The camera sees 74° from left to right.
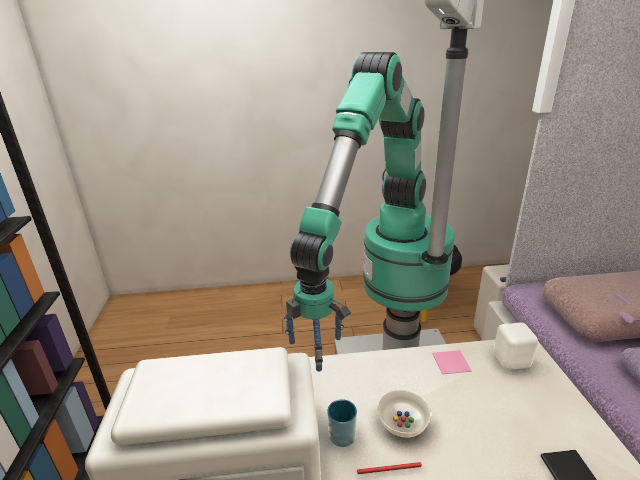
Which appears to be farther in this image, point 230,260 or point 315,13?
point 230,260

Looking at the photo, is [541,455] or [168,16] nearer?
[541,455]

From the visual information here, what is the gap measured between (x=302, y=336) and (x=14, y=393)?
1.525m

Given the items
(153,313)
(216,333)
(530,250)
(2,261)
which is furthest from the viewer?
(153,313)

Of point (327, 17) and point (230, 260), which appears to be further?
point (230, 260)

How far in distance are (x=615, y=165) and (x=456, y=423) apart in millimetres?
1407

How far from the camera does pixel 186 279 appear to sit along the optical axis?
3.136m

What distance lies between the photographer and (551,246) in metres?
2.039

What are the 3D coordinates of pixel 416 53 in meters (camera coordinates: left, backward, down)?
(-0.584, -2.577, -1.128)

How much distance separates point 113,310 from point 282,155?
5.231 ft

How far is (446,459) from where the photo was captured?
112.4 centimetres

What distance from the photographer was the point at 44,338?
5.622ft

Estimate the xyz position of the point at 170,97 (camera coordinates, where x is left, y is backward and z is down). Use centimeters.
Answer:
(89.5, -255.2, -85.3)

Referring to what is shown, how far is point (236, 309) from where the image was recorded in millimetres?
2931

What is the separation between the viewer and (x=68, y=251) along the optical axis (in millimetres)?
2591

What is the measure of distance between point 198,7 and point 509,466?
2.532 meters

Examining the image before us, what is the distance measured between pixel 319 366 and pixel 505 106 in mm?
2428

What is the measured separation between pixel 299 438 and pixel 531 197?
1512 mm

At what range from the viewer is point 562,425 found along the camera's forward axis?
3.953ft

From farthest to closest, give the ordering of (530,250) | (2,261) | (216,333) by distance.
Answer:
(216,333)
(530,250)
(2,261)

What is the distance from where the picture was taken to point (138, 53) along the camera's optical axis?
7.963 feet

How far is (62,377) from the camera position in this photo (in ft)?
5.957

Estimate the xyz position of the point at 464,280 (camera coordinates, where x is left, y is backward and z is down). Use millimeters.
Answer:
(-1072, -3160, 300)
